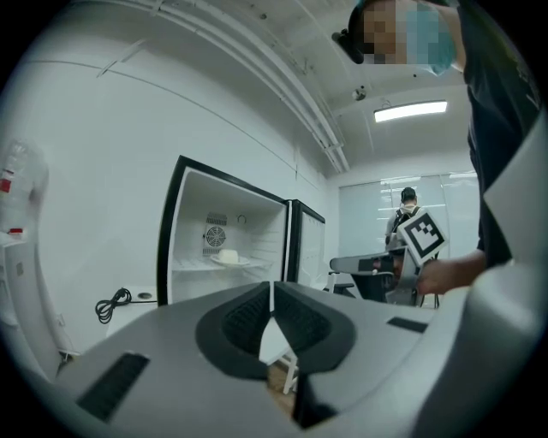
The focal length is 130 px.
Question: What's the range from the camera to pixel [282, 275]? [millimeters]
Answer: Approximately 471 millimeters

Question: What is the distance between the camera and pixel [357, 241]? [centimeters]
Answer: Approximately 227.9 centimeters

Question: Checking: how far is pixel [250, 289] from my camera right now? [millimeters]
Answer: Approximately 94 millimeters

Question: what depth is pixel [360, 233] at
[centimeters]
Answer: Approximately 226.6 centimeters

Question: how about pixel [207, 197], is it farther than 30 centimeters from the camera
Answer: Yes

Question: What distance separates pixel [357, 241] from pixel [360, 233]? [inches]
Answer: Approximately 6.6 inches

